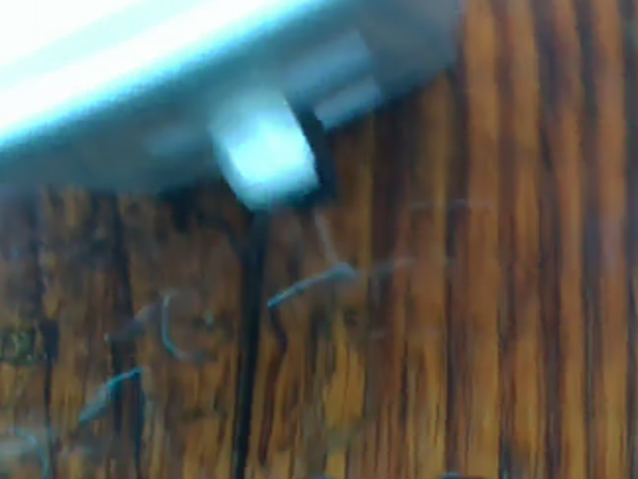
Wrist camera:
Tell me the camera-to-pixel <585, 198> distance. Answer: 0.418 meters.
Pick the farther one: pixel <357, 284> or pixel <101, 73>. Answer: Pixel <357, 284>.
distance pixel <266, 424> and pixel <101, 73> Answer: 0.246 meters.
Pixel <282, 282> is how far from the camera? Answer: 0.434 meters.
